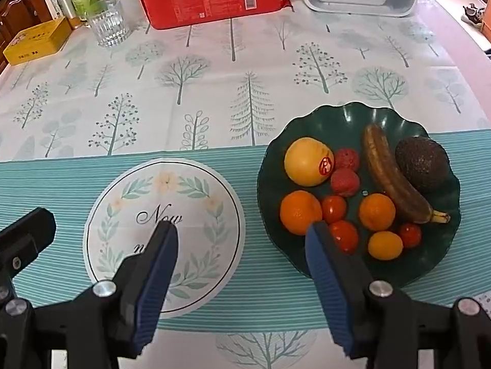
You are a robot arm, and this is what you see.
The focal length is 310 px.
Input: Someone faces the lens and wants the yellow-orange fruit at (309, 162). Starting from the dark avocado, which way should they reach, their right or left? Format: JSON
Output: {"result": "right"}
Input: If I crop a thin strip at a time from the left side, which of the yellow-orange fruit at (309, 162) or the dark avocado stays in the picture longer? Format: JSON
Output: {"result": "the dark avocado"}
